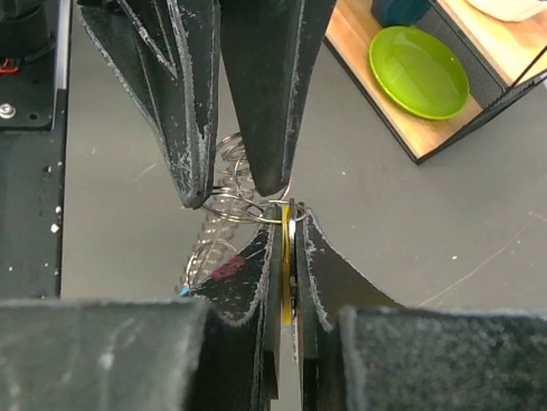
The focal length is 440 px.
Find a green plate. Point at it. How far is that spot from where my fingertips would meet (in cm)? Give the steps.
Where the fingertips would meet: at (292, 216), depth ~ 14.9 cm
Green plate: at (418, 72), depth ~ 58.3 cm
Forward = object depth - fingertip depth = 58.3 - 14.9 = 43.4 cm
Right of the fingertips ~ 15.8 cm
Down from the fingertips ~ -13.3 cm
Total distance = sqrt(forward**2 + right**2 + down**2) = sqrt(43.4**2 + 15.8**2 + (-13.3)**2) = 48.1 cm
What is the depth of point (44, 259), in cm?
35.7
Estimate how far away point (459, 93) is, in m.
0.586
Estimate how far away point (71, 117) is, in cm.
42.2
